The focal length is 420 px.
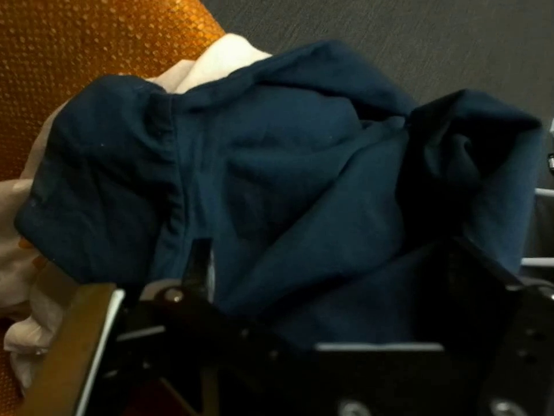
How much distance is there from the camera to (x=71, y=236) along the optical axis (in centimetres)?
23.7

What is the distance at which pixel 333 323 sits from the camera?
0.200 meters

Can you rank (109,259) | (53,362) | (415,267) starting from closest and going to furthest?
(53,362)
(415,267)
(109,259)

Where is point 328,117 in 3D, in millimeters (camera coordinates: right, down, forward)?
(26, -47, 220)

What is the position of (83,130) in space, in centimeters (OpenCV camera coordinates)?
(-10.1, -4.0, 21.7)

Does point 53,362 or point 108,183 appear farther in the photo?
point 108,183

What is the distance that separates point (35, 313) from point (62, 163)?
161 millimetres

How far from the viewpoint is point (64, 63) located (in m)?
0.243

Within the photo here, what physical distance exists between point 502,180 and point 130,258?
0.617 feet

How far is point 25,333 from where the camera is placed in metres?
0.334

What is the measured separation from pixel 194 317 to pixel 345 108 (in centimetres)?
15.8

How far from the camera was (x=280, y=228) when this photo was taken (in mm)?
215

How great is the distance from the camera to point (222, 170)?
0.211m

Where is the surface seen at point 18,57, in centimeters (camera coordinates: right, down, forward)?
(-15.3, -8.9, 24.4)

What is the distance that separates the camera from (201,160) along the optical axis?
0.209m

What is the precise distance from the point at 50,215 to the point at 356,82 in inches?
7.35

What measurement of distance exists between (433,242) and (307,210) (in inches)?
2.40

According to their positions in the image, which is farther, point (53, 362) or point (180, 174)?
point (180, 174)

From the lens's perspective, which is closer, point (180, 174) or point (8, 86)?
point (180, 174)

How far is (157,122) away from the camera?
204mm

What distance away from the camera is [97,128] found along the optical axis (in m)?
0.215

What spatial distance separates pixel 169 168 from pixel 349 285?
0.104 meters

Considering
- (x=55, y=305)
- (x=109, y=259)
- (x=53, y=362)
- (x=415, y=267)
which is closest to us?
(x=53, y=362)
